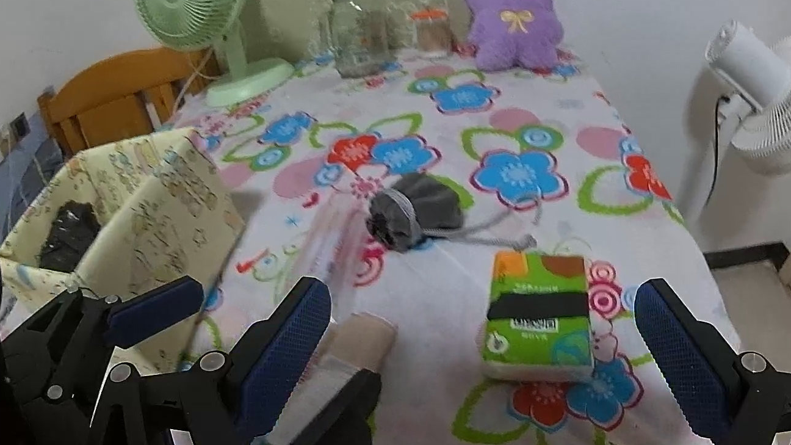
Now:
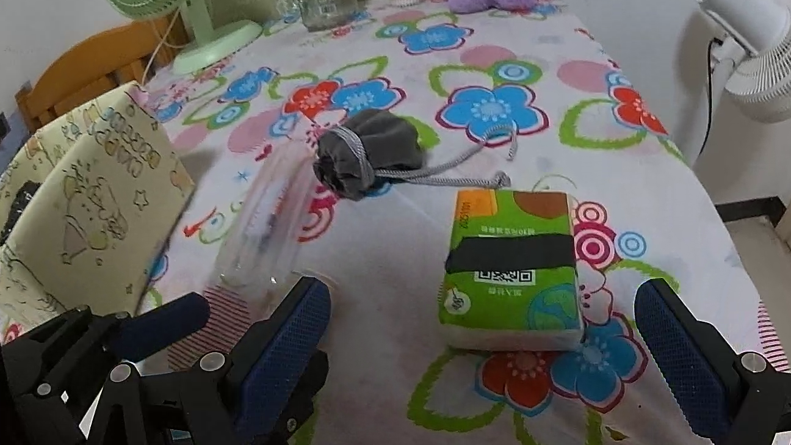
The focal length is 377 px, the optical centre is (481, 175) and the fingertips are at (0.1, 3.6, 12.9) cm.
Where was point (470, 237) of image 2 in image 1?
[507, 292]
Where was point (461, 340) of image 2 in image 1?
[499, 372]
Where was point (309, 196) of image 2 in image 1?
[361, 247]
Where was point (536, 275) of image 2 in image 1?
[558, 323]
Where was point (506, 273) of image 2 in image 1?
[535, 321]
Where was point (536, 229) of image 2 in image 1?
[559, 287]
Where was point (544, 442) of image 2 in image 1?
out of view
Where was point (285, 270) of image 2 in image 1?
[344, 311]
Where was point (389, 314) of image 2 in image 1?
[437, 350]
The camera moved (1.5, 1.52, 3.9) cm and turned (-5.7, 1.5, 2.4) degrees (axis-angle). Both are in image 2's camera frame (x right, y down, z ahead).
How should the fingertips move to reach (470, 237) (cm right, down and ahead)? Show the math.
Match in image 1: (507, 292)
Lens distortion: small
With the camera's turn undone = (507, 292) rotated by (5.7, -1.5, -2.4) degrees = (501, 251)
Shift in x = 501 - 470 = 31 px
Pixels from centre = 501 - 481 = 20 px
Depth = (focal length × move right - pixels from centre × move ahead) / shift = (377 × 1.5 - 20 × 3.9) / 31 = (565.5 - 78) / 31 = 487.5 / 31 = 15.7 cm
Right of the camera = (x - centre x) × depth / focal length = (470 - 481) × 15.7 / 377 = -0.5 cm
Down from the camera = (y - centre y) × depth / focal length = (237 - 175) × 15.7 / 377 = 2.6 cm
From the fingertips = (right, down, depth) - fingertips = (-0.5, 2.6, 15.7) - (0.1, 3.6, 12.9) = (-0.6, -1.0, 2.8) cm
If I closed now, would that point be between the fingertips? no
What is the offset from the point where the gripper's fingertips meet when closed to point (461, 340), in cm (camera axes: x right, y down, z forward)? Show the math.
Match in image 1: (499, 372)
Lens distortion: too large to triangulate
Depth by eye ≈ 13.0 cm
Right of the camera ≈ -0.7 cm
Down from the camera ≈ 6.1 cm
From the fingertips = (right, down, depth) - fingertips = (-0.7, 6.1, 13.0) - (0.1, 3.6, 12.9) = (-0.8, 2.5, 0.1) cm
If I closed now, would that point be between the fingertips? no
